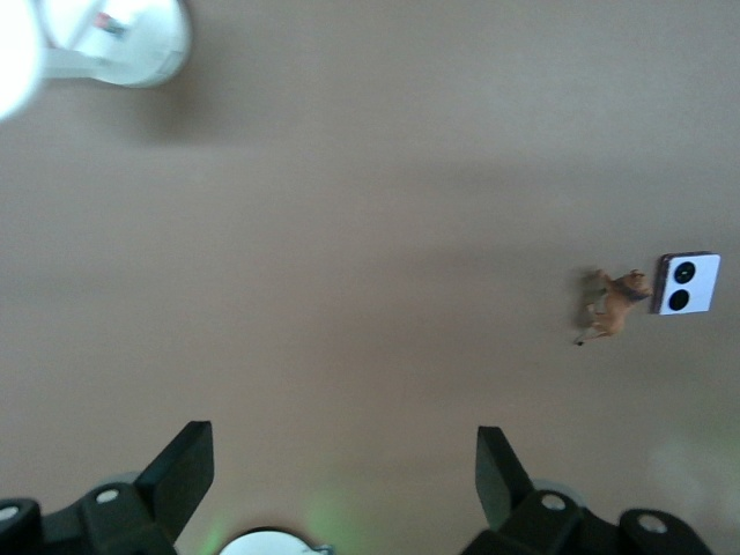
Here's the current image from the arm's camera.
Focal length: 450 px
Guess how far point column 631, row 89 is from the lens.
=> approx. 52.9 cm
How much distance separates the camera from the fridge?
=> no fridge in view
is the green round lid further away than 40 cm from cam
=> can't see any green round lid
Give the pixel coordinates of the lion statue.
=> column 611, row 306
